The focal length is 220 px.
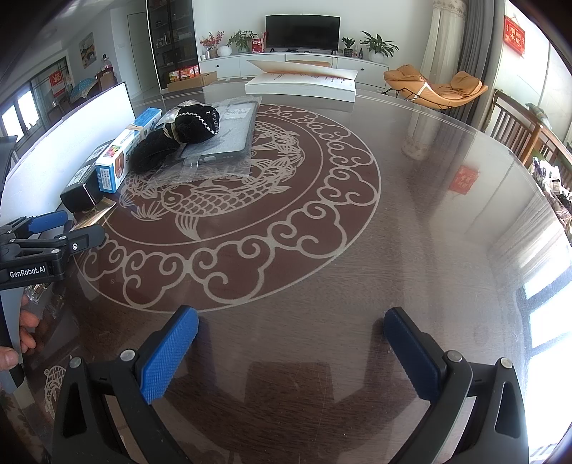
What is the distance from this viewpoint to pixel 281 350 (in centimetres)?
10.6

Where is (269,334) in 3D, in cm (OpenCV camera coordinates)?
(-1.0, 4.8, 11.1)

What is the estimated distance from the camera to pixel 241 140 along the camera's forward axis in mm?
206

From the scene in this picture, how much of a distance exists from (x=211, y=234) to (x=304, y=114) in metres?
0.23

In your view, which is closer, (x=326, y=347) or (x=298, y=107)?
(x=326, y=347)

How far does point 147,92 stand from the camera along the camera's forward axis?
258.6cm

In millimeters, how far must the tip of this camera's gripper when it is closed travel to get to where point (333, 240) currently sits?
52

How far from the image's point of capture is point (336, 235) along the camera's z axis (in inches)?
5.86

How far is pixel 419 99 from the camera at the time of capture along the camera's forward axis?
51.18 inches

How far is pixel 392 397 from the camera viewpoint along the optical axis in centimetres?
8.8

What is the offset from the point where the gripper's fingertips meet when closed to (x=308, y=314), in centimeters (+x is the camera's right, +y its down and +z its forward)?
(0.9, 0.2, -1.2)

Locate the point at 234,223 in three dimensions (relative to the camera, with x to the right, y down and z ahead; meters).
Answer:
(-0.039, -0.015, 0.155)

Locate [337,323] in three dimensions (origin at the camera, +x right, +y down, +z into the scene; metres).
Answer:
(0.027, 0.043, 0.114)

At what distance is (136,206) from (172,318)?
5.43 inches

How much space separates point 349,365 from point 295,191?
0.13 metres

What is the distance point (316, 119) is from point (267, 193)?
0.556 ft

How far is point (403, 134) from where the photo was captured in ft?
0.84

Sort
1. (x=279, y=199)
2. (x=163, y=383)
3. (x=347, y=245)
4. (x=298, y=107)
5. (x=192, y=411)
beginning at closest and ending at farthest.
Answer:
(x=163, y=383) → (x=192, y=411) → (x=347, y=245) → (x=279, y=199) → (x=298, y=107)

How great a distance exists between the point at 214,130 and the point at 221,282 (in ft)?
0.53

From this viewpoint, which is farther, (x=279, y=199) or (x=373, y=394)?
(x=279, y=199)

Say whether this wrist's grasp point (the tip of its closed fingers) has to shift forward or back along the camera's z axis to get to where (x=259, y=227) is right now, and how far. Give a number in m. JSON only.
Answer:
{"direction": "forward", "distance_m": 0.023}

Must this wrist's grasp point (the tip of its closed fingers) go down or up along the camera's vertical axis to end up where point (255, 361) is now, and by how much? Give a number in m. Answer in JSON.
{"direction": "down", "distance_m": 0.024}

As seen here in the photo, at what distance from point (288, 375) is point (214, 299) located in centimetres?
6.1

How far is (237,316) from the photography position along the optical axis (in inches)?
4.59

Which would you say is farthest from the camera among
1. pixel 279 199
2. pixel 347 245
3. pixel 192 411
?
pixel 279 199

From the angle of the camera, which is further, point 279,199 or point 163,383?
point 279,199

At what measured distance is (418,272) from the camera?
13.1 cm
